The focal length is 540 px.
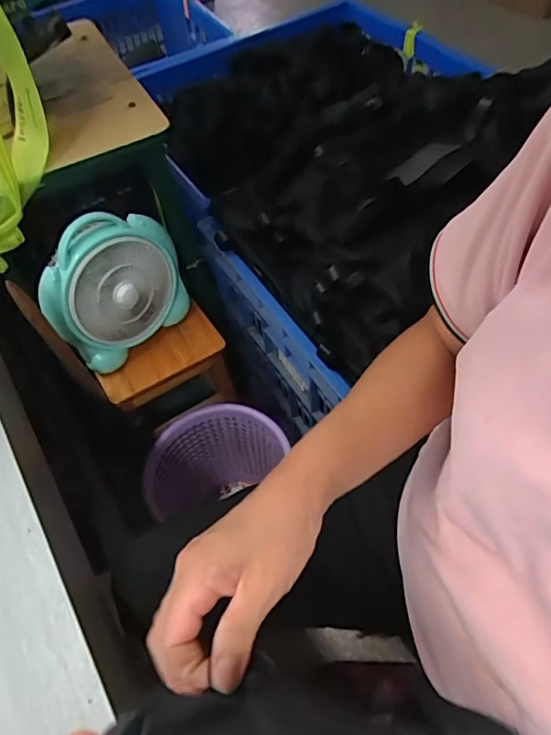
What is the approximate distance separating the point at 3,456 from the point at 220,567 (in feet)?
1.05

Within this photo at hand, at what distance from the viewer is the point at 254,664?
30.4 cm

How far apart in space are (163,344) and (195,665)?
27.93 inches

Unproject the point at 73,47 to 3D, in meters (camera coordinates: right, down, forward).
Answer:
(-0.342, -0.542, 0.912)

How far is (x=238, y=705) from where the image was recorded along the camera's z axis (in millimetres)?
265

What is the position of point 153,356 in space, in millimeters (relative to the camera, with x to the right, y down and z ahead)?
(-217, -20, 951)

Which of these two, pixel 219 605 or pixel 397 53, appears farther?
pixel 397 53

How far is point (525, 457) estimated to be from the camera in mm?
259

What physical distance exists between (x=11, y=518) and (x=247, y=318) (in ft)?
2.40

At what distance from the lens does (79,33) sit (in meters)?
0.96

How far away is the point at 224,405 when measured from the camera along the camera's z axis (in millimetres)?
1054

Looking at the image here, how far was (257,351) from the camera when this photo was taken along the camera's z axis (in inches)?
46.95

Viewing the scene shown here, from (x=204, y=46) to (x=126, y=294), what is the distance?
3.380 ft

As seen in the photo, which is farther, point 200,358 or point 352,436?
point 200,358

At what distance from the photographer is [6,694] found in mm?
400

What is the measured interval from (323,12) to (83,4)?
28.18 inches

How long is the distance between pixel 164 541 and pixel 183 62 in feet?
4.60

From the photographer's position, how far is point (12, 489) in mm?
499

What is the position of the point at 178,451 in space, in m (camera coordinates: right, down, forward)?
(-0.189, 0.163, 1.045)

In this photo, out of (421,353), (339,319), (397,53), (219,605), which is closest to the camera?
(219,605)

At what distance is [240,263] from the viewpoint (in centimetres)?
96.1

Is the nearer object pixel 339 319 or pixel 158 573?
pixel 158 573

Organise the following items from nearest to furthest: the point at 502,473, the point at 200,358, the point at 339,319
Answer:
the point at 502,473 < the point at 339,319 < the point at 200,358
